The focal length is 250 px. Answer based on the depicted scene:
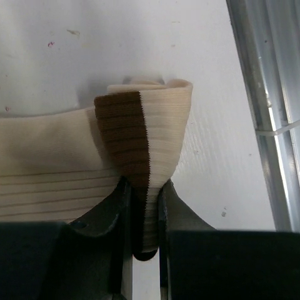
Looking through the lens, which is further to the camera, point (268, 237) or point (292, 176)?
point (292, 176)

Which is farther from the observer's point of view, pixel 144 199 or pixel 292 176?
pixel 292 176

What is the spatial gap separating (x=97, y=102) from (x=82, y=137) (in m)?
0.021

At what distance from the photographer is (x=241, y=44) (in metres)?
0.178

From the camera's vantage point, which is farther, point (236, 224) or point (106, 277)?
point (236, 224)

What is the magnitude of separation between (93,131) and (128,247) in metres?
0.065

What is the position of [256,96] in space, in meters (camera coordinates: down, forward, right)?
(-0.042, 0.187, 0.083)

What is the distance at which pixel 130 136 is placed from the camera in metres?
0.123

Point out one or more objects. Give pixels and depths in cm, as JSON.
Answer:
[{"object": "beige sock", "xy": [36, 157], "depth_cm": 13.1}, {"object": "aluminium rail", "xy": [292, 112], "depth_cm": 19.8}]

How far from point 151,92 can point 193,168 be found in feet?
0.247

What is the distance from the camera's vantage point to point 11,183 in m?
0.135

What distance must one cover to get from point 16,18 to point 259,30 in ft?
0.534

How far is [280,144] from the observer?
197mm

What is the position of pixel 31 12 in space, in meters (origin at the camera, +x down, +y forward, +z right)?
(-0.075, 0.135, -0.064)

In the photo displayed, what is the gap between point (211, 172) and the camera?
7.09 inches

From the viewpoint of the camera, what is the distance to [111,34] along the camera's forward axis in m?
0.149

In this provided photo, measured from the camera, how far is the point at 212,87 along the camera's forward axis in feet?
0.570

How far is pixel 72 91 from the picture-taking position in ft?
0.475
